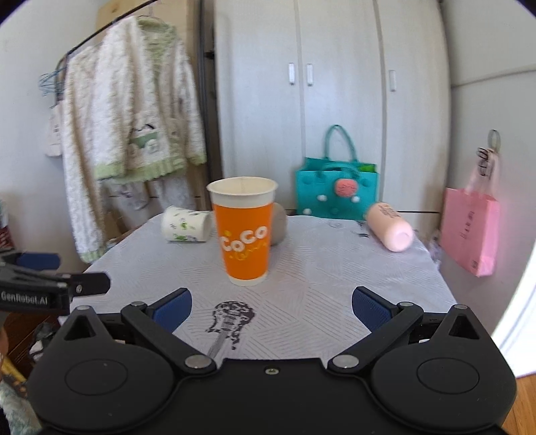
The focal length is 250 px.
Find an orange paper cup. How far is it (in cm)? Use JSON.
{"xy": [243, 201], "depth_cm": 26.5}
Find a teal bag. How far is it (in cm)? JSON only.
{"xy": [319, 177], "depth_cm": 81.0}
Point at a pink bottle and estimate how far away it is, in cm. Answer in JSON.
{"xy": [395, 233], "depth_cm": 37.2}
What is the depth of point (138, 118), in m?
0.657
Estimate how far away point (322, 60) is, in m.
0.799
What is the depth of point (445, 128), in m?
0.837
